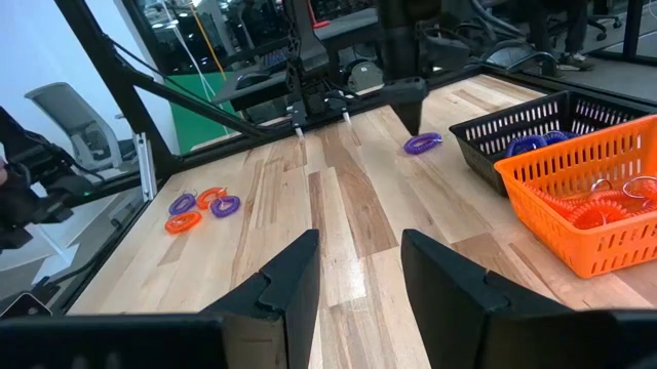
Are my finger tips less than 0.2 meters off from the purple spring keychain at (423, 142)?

no

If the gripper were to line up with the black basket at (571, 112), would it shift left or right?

right

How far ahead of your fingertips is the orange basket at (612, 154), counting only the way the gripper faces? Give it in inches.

7.9 inches

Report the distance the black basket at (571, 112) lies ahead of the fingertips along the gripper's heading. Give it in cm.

30.5 centimeters

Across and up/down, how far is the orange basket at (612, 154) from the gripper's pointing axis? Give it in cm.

right 24.5 centimeters, then down 2.4 centimeters

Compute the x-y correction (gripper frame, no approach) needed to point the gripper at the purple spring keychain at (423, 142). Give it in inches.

right 4.8 inches, then down 2.4 inches

